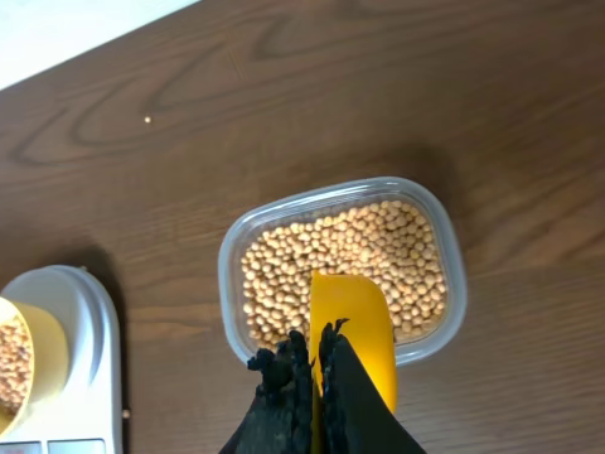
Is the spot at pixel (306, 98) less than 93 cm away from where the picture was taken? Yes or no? Yes
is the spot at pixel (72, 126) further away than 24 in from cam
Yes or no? No
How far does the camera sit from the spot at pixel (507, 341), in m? 0.290 m
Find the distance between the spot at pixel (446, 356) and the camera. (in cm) 30.0 cm
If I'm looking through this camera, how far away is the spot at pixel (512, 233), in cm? 30.2 cm
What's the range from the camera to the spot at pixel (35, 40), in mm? 461 mm
